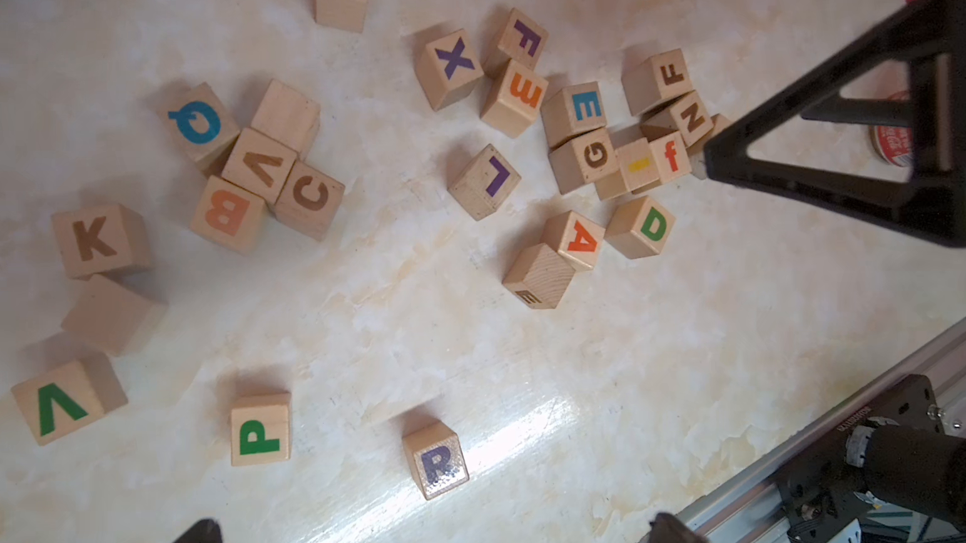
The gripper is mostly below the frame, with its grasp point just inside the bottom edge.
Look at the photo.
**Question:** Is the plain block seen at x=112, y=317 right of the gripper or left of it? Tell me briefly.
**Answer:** Left.

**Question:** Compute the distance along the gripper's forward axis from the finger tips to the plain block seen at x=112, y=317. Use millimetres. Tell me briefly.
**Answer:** I'd say 118 millimeters.

